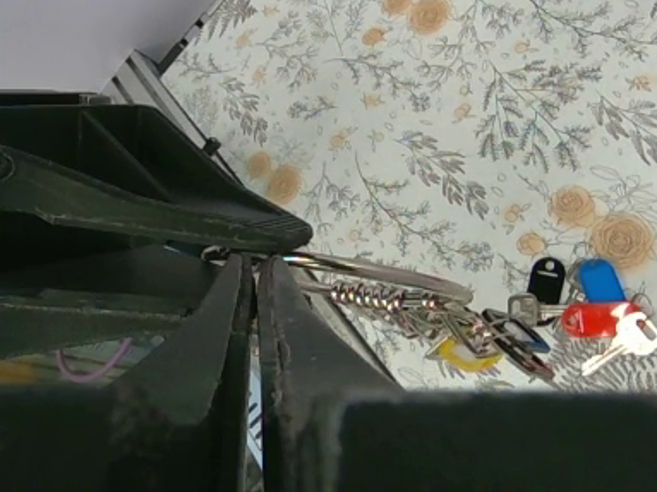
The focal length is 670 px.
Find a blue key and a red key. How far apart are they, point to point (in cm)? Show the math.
Blue key: at (601, 280), depth ≈ 43.9 cm
Red key: at (585, 318), depth ≈ 43.6 cm
Difference across the image ≈ 2.7 cm
Depth difference = 43.9 − 43.6 = 0.3 cm
Distance = √(difference across the image² + depth difference²) = √(2.7² + 0.3²) = 2.7 cm
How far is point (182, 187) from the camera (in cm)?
18.9
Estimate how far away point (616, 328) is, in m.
0.425
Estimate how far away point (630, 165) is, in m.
0.457
